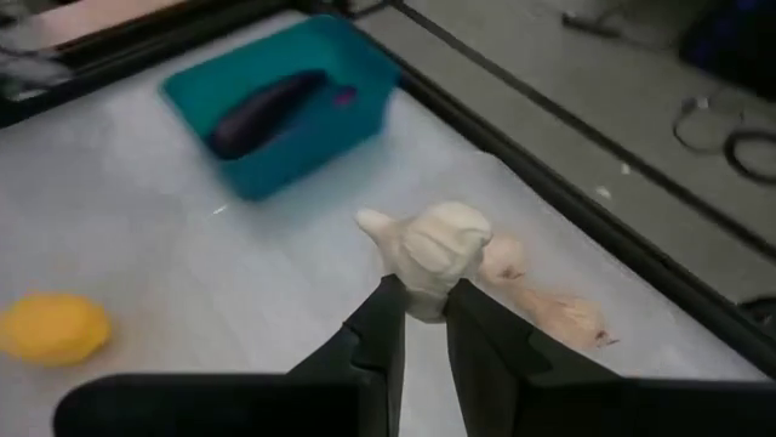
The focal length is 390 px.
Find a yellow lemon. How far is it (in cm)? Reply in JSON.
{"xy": [55, 325], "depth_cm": 25.1}
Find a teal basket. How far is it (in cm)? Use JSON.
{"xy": [321, 44], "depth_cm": 42.0}
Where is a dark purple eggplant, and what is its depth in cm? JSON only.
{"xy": [251, 121], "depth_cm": 34.7}
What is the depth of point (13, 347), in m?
0.244
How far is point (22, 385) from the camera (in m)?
0.268
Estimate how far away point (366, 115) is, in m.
0.370
